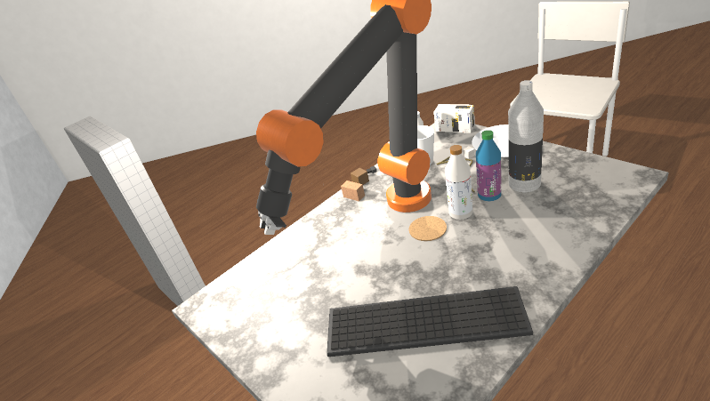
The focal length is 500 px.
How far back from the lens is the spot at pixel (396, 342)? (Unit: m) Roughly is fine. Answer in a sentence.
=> It's about 1.1 meters away.
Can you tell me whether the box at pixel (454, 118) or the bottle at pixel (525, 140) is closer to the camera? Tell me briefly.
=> The bottle, I think.
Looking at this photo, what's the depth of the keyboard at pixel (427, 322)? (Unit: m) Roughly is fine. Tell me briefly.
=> 1.1 meters.
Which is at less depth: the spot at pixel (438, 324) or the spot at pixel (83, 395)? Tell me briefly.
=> The spot at pixel (438, 324), by the look of it.
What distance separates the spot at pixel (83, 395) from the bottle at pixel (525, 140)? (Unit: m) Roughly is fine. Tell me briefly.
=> About 2.1 meters apart.
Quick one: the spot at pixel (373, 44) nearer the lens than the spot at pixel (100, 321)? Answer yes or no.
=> Yes
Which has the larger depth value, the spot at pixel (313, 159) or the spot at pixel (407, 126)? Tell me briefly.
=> The spot at pixel (407, 126), by depth.
